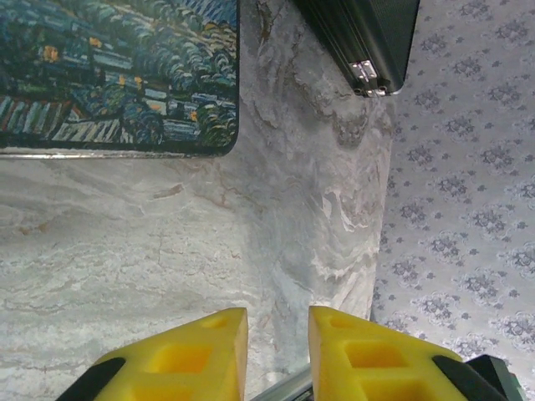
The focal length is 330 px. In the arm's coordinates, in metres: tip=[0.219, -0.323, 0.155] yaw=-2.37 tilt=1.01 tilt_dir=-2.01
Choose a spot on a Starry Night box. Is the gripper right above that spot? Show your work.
Starry Night box: at (106, 78)
Spot straight below the gripper: (58, 246)
Error right in the picture ≈ -0.016 m (as if seen from straight overhead; perspective puts the point's pixel right of the landing spot)
Error up in the picture ≈ 0.071 m
Picture right, in the arm's axes = (cos(yaw), sin(yaw)) = (cos(-2.37), sin(-2.37)) = (-0.717, -0.697)
Picture up, in the arm's axes = (-sin(yaw), cos(yaw)) = (0.697, -0.717)
Move = error right * picture right + error up * picture up = -0.016 * (-0.717, -0.697) + 0.071 * (0.697, -0.717) = (0.061, -0.040) m
Goal = tip + move = (0.219, -0.323) + (0.061, -0.040) = (0.280, -0.363) m
Length of the move = sqrt(0.061^2 + (-0.040)^2) = 0.073 m
Lined up (within 0.02 m)? 0.073 >= 0.02, so no
